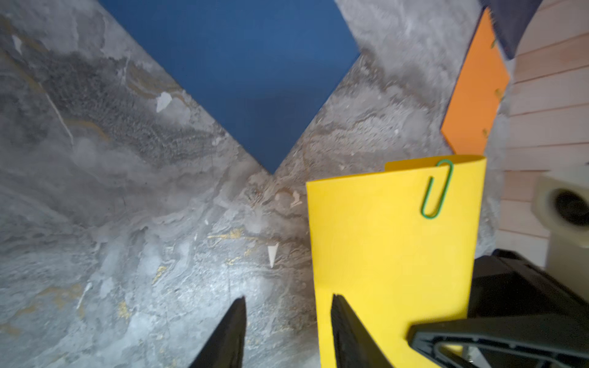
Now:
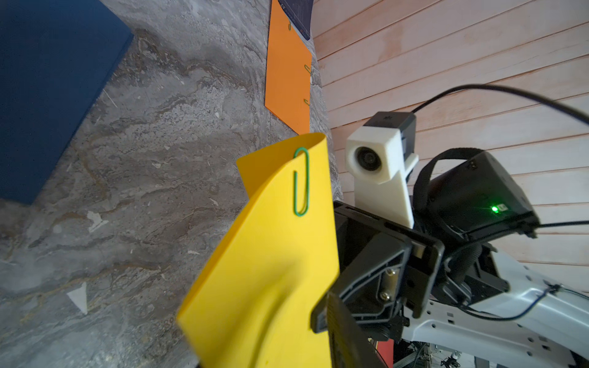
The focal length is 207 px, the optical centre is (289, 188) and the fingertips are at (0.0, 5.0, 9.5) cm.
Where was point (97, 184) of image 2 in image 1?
[304, 171]
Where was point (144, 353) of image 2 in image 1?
[289, 319]
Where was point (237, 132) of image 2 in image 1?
[407, 153]
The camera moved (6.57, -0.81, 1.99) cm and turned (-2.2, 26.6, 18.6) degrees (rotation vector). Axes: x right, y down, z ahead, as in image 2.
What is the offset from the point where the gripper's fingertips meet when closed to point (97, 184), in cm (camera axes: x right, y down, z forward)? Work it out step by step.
Same point in image 1: (304, 171)
Lens distortion: small
Corrected for the turn = (304, 171) rotated by (2.2, -26.6, -18.6) degrees = (197, 174)
Disparity in x = 197 − 97 = 100 px
Pixels from centre = 197 − 289 = -92 px
Depth = (focal length × move right − pixels from centre × move ahead) ÷ disparity = (207 × 6.57 − (-92) × 1.99) ÷ 100 = (1359.99 − (-183.08)) ÷ 100 = 1543.07 ÷ 100 = 15.4 cm
Right of the camera = (x − centre x) × depth ÷ focal length = (97 − 289) × 15.4 ÷ 207 = -14.3 cm
Down from the camera = (y − centre y) × depth ÷ focal length = (184 − 188) × 15.4 ÷ 207 = -0.3 cm
Offset = (right, down, depth) − fingertips = (-14.3, -0.3, 15.4) − (0.0, 5.0, 9.5) = (-14.3, -5.3, 5.9) cm
Between the fingers? no
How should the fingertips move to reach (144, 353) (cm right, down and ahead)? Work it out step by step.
Same point in image 1: (289, 319)
Lens distortion: small
Corrected for the turn = (289, 319) rotated by (2.2, -26.6, -18.6) degrees = (234, 325)
Disparity in x = 234 − 144 = 90 px
Pixels from centre = 234 − 289 = -55 px
Depth = (focal length × move right − pixels from centre × move ahead) ÷ disparity = (207 × 6.57 − (-55) × 1.99) ÷ 90 = (1359.99 − (-109.45)) ÷ 90 = 1469.44 ÷ 90 = 16.3 cm
Right of the camera ≈ -11.5 cm
Down from the camera ≈ 12.2 cm
Offset = (right, down, depth) − fingertips = (-11.5, 12.2, 16.3) − (0.0, 5.0, 9.5) = (-11.5, 7.2, 6.8) cm
Between the fingers? no
